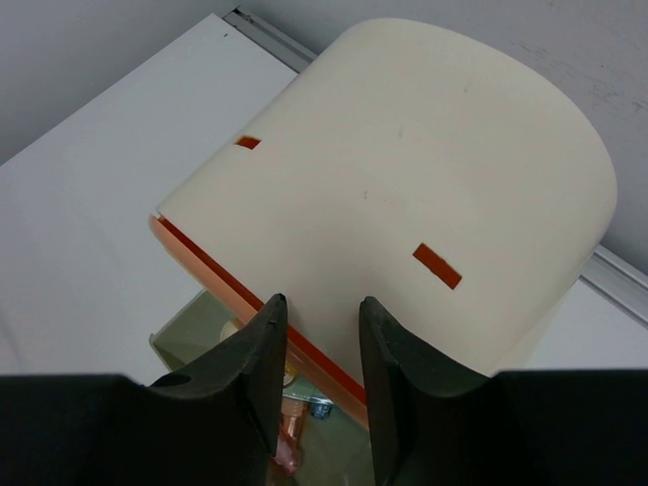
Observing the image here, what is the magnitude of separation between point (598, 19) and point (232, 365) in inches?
13.55

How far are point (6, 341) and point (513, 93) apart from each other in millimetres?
563

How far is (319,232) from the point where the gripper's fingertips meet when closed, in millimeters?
28

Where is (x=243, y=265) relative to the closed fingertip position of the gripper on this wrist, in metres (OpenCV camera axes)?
(-0.030, -0.015, 0.000)

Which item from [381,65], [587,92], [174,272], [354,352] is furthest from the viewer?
[174,272]

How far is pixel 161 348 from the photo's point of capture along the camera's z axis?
41.9 centimetres

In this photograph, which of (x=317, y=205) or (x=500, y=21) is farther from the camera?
(x=500, y=21)

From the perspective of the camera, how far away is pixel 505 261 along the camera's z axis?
0.153 m

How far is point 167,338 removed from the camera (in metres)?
0.423

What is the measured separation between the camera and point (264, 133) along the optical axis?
17.2 cm

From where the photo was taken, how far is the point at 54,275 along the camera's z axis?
0.482 metres

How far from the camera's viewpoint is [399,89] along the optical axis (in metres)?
0.177

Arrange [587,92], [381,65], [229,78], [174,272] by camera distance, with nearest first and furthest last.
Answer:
[381,65] < [587,92] < [174,272] < [229,78]

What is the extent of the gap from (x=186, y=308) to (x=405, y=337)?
0.378 meters

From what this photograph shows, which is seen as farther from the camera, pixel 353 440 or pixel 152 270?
pixel 152 270

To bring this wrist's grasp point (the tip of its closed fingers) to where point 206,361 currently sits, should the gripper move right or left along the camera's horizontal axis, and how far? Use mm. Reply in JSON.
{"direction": "left", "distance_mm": 25}

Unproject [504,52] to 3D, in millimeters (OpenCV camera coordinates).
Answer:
(158, -179, 360)

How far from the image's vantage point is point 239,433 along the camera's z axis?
6.8cm

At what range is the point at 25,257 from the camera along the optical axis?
0.502 metres

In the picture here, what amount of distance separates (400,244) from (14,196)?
621 mm

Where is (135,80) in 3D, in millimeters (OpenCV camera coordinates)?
(-304, -260, 612)

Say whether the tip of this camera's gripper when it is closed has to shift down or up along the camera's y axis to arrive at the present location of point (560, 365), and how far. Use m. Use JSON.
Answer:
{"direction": "down", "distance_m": 0.083}

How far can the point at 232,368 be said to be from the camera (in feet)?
0.272

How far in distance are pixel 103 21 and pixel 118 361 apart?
54.0 centimetres

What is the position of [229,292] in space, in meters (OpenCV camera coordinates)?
(-0.038, 0.017, 0.150)

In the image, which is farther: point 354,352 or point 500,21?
point 500,21
